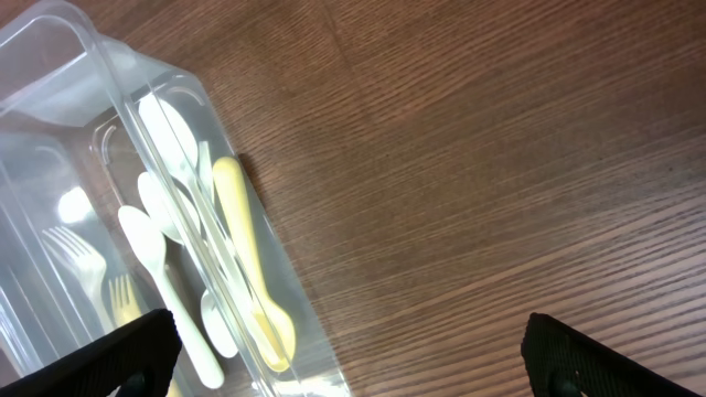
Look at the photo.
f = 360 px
From the lens, point (x=85, y=222) is about 292 millimetres away.
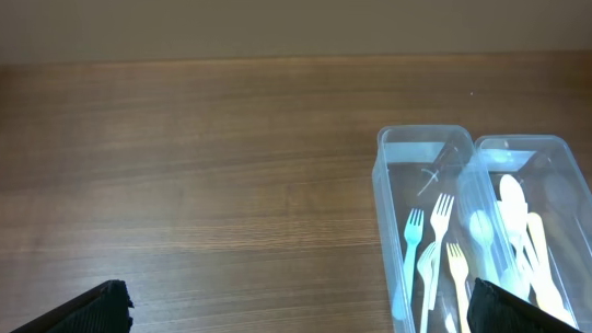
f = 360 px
From the lens, point (x=387, y=222) is about 501 millimetres away.
